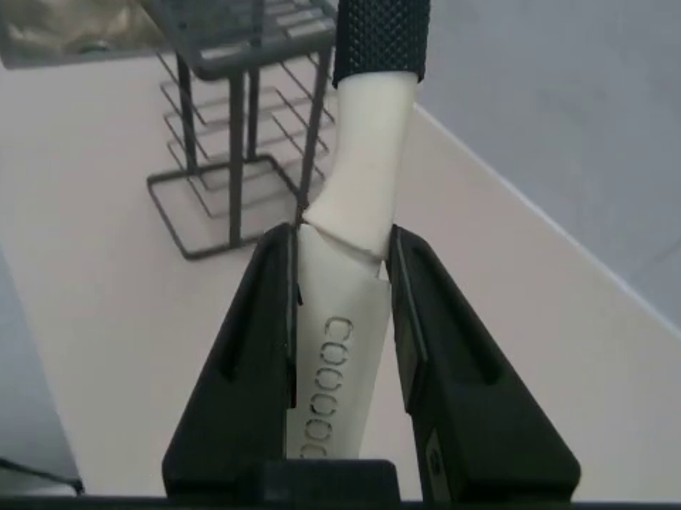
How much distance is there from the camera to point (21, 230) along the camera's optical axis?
446 millimetres

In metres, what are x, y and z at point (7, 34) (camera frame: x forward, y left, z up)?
(0.665, 0.508, 0.338)

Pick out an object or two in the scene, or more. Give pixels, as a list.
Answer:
- knife (362,169)

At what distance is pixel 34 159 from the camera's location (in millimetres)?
514

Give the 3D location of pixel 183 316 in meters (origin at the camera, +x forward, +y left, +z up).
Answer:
(0.439, 0.152, -0.060)

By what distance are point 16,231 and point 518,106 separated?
1.999ft

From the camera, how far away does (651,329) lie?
57.4 centimetres

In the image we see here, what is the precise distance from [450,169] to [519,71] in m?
0.15

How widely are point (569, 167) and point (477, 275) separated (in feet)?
0.58

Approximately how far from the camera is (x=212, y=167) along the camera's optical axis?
58.0 centimetres

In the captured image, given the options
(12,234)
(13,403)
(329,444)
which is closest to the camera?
(329,444)

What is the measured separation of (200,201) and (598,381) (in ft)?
1.64

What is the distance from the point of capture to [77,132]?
1.845ft

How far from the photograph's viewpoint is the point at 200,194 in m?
0.55

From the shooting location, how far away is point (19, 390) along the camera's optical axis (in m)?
1.06

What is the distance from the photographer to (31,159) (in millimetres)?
512

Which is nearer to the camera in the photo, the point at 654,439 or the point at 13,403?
the point at 654,439

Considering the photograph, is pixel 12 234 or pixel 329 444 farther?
pixel 12 234
